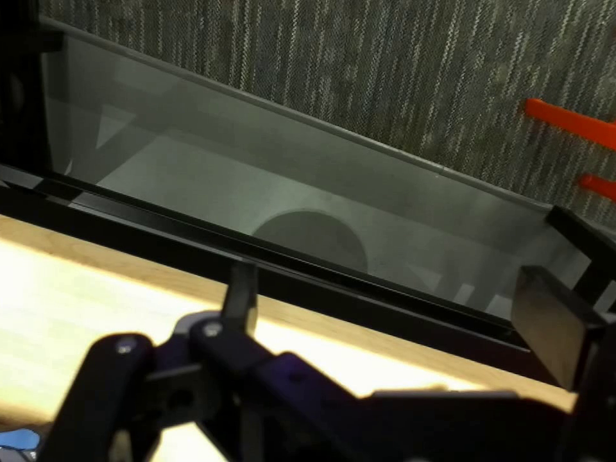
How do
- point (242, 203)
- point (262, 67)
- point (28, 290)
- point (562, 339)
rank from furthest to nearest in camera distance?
point (242, 203) > point (262, 67) > point (28, 290) > point (562, 339)

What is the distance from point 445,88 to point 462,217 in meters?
0.376

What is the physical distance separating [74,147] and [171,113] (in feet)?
1.040

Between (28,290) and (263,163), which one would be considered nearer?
(28,290)

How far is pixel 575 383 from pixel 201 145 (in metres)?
1.302

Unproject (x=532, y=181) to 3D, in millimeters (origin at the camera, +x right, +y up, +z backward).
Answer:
(632, 140, -1332)

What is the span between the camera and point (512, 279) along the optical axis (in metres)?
1.451

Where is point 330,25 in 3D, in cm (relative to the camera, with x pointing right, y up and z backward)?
(5.7, 52.1, -119.3)

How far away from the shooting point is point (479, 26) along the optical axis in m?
1.174

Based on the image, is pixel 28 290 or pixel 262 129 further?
pixel 262 129

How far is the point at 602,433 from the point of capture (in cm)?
7.5

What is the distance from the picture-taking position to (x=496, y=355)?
466mm

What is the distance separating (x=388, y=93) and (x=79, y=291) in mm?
1052

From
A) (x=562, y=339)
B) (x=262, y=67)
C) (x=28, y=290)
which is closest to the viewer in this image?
(x=562, y=339)

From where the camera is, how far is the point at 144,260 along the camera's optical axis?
39.7 centimetres

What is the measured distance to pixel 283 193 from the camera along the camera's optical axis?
1.379 meters

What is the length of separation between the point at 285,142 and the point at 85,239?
96.9cm

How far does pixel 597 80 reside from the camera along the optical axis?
121.6 cm

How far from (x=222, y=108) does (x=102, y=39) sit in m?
0.360

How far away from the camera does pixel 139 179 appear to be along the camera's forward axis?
4.563 ft

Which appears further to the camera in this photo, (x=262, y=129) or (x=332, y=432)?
(x=262, y=129)

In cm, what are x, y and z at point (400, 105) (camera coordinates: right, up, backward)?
(24.8, 33.7, -126.5)

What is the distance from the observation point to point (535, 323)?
148 millimetres
